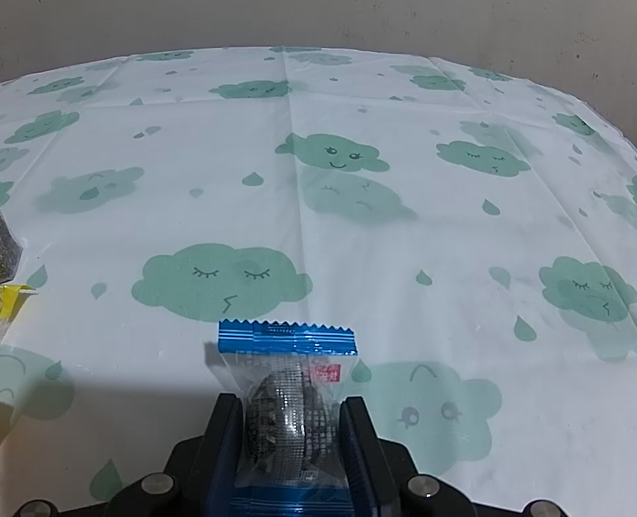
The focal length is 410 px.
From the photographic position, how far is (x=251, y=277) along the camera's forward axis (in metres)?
0.167

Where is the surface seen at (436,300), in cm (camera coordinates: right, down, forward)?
(5.0, 1.7, 16.7)

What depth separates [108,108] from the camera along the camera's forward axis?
0.947ft

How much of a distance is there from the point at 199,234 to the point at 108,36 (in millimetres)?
1054

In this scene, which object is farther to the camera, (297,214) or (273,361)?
(297,214)

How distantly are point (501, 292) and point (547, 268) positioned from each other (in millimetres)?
40

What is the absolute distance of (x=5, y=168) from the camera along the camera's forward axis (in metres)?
0.225

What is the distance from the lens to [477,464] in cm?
11.7

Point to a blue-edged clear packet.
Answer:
(290, 419)

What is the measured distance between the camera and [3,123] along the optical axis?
0.926ft

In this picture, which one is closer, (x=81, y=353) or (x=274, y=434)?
(x=274, y=434)

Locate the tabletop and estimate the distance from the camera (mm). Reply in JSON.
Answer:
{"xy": [430, 239], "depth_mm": 195}

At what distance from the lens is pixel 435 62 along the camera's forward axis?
43.1cm

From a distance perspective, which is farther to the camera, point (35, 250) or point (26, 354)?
point (35, 250)

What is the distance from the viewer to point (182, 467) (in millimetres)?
76

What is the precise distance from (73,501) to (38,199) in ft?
0.581

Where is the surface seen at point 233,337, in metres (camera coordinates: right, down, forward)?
(-0.025, 0.023, 0.118)

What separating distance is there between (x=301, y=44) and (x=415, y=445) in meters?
1.076

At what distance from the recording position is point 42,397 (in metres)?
0.117
